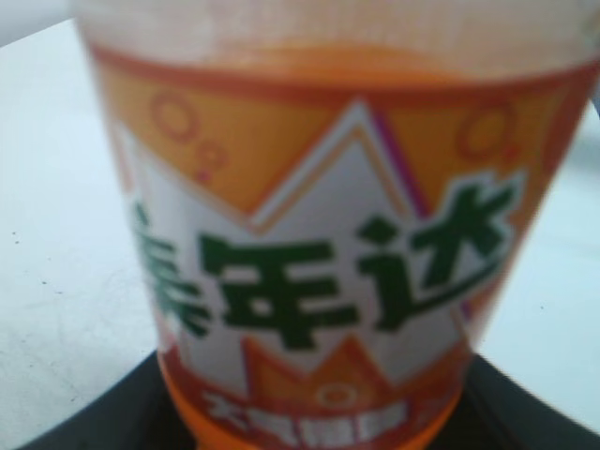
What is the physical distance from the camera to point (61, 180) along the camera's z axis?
307 mm

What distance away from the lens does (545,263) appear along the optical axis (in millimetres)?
266

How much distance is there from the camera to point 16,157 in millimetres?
325

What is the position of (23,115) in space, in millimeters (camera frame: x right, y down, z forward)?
(-219, -75, 370)

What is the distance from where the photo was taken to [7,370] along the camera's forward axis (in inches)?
7.88

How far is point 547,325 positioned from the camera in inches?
9.13

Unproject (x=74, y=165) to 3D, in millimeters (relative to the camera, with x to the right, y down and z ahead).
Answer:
(-155, -30, 320)

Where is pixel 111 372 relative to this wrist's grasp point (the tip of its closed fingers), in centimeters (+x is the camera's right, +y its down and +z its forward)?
(-8.4, 3.5, 8.1)

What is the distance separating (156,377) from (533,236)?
0.260 m

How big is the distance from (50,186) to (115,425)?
0.885 feet

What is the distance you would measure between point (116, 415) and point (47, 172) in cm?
28.2

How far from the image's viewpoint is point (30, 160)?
322mm

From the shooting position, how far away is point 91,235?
0.876ft

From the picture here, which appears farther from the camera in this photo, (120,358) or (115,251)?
(115,251)

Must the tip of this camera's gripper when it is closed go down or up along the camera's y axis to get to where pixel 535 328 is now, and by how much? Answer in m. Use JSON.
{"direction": "down", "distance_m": 0.023}

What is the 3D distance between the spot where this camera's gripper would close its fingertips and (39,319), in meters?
0.163

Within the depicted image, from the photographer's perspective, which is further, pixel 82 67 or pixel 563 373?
pixel 82 67

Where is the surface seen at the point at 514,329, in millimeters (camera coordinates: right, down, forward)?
(105, 59, 229)

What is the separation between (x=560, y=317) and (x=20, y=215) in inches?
12.07

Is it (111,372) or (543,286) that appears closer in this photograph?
(111,372)

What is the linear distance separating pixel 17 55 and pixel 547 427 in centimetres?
53.4

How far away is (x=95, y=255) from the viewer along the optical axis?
255 millimetres

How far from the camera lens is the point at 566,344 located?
224 mm

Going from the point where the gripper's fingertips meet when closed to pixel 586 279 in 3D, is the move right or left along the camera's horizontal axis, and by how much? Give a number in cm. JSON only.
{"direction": "right", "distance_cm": 15.6}

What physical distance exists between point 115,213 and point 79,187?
4.0 centimetres

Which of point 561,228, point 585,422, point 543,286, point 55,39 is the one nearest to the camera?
point 585,422

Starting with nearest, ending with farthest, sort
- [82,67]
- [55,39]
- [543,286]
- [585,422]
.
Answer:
[585,422] < [543,286] < [82,67] < [55,39]
